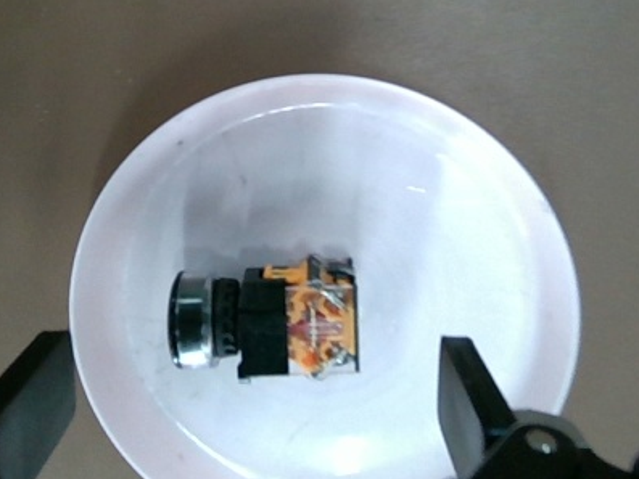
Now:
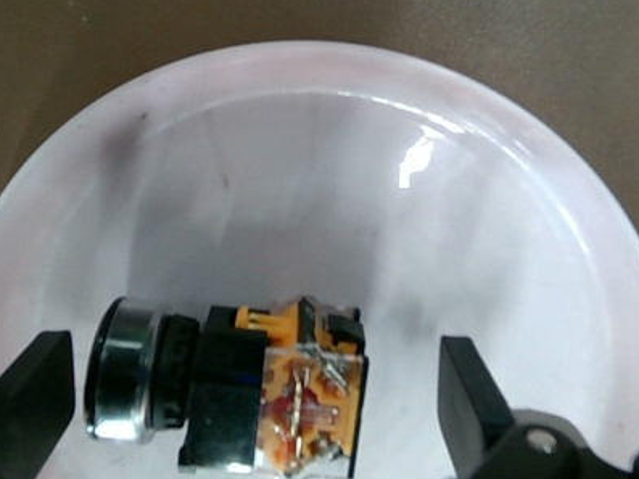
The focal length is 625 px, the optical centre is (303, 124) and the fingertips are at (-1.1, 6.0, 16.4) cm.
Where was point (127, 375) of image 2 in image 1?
[196, 319]
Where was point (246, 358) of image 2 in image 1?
[274, 297]
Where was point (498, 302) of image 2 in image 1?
[448, 240]
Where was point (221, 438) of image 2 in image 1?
[265, 353]
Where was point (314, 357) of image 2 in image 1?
[320, 289]
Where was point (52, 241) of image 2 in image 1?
[129, 240]
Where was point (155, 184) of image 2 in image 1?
[194, 188]
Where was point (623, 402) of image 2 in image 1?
[548, 299]
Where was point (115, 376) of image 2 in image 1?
[188, 320]
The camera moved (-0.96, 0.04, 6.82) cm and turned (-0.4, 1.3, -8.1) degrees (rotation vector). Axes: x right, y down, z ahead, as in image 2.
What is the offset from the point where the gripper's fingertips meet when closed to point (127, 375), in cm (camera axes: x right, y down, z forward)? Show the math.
Match in image 1: (196, 319)
Lens distortion: small
Without the rotation = (196, 319) rotated by (0.4, -1.3, 8.1) degrees = (155, 297)
Parallax in y = 297 - 375 = -78 px
Pixels from centre = 297 - 124 = 173 px
Depth = (focal length × move down - pixels from centre × move ahead) / parallax = (625 × 0.04 - 173 × 6.82) / (-78) = (25 - 1179.86) / (-78) = -1154.86 / (-78) = 14.8 cm
Right of the camera = (x - centre x) × depth / focal length = (127 - 303) × 14.8 / 625 = -4.2 cm
Down from the camera = (y - centre y) × depth / focal length = (375 - 124) × 14.8 / 625 = 5.9 cm
Offset = (right, down, depth) - fingertips = (-4.2, 5.9, 14.8) - (-1.1, 6.0, 16.4) = (-3.1, -0.1, -1.6) cm
If I closed now, would that point be between the fingertips? maybe
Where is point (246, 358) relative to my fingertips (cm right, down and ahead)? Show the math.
Match in image 1: (274, 297)
Lens distortion: small
Without the rotation = (274, 297) rotated by (0.4, -1.3, 8.1) degrees = (236, 286)
Parallax in y = 286 - 358 = -72 px
Pixels from centre = 286 - 124 = 162 px
Depth = (focal length × move down - pixels from centre × move ahead) / parallax = (625 × 0.04 - 162 × 6.82) / (-72) = (25 - 1104.84) / (-72) = -1079.84 / (-72) = 15.0 cm
Right of the camera = (x - centre x) × depth / focal length = (246 - 303) × 15.0 / 625 = -1.4 cm
Down from the camera = (y - centre y) × depth / focal length = (358 - 124) × 15.0 / 625 = 5.6 cm
Offset = (right, down, depth) - fingertips = (-1.4, 5.6, 15.0) - (-1.1, 6.0, 16.4) = (-0.3, -0.4, -1.4) cm
If I closed now, would that point be between the fingertips? yes
